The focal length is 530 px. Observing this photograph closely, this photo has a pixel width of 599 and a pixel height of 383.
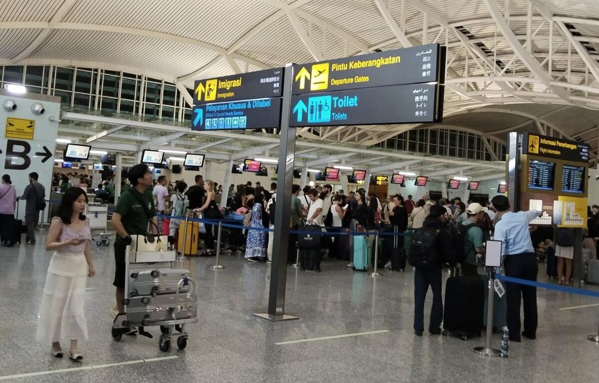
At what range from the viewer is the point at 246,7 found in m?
22.2

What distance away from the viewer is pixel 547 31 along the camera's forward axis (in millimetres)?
21953

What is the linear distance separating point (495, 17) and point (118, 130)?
1407cm

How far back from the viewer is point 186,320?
494 cm

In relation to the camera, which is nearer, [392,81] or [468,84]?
[392,81]

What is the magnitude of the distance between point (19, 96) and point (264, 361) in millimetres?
12244

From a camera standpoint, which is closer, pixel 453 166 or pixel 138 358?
pixel 138 358

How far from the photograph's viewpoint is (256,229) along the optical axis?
10289mm

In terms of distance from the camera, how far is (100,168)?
3966 cm

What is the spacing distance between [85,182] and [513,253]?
78.8 ft

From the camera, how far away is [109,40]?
25.5 metres

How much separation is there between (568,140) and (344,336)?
645 centimetres

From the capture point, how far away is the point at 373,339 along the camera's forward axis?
5.72 meters

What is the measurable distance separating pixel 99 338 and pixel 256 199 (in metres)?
7.19

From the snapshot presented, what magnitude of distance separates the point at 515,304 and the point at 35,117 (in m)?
12.8

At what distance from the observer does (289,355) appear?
4.92 m

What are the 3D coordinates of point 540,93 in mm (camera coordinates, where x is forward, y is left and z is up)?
(24375, -11019, 4485)

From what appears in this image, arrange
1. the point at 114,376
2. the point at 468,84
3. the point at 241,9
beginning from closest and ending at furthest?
1. the point at 114,376
2. the point at 241,9
3. the point at 468,84

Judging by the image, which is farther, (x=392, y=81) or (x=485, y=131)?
(x=485, y=131)

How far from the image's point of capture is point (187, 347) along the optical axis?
196 inches

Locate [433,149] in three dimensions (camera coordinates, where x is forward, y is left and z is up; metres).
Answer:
(48.19, -12.15, 3.84)

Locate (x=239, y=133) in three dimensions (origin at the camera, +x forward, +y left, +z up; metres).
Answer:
(22.72, 2.56, 2.48)

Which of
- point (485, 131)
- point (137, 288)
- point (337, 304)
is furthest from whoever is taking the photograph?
point (485, 131)
